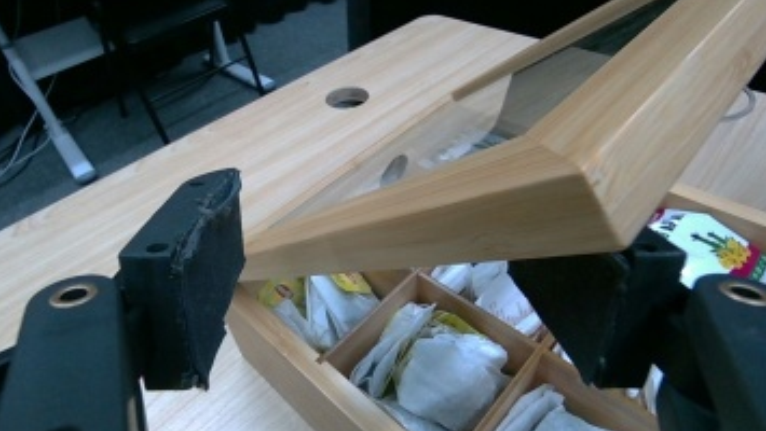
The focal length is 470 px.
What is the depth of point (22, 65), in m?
1.68
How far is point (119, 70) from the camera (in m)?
2.00
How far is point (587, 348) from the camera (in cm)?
8.2
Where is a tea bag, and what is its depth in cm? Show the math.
Pixel: (452, 380)
Opposite edges: (431, 419), (474, 334)
Size in the image = sqrt((474 - 431)^2 + (419 - 334)^2) = 95 px
Real size: about 4.3 cm
Depth = focal length * real size / size in the image = 470 * 4.3 / 95 = 21.3 cm
